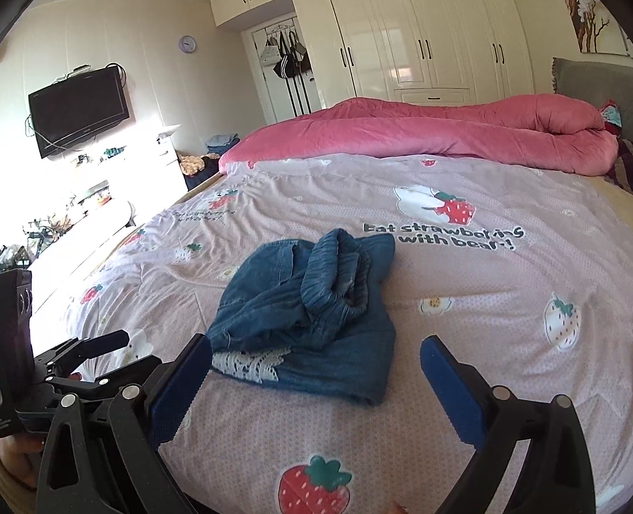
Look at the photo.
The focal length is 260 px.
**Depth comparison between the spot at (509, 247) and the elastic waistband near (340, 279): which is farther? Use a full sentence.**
Of the spot at (509, 247) and the elastic waistband near (340, 279), the one farther from the camera is the spot at (509, 247).

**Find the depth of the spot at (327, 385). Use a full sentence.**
As far as I can tell, the spot at (327, 385) is 18.3 cm from the camera.

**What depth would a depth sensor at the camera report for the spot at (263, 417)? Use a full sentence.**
From the viewpoint of this photo, the spot at (263, 417) is 18.8 cm away.

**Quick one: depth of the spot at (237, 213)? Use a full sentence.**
In camera coordinates, the spot at (237, 213) has a depth of 59.2 cm.

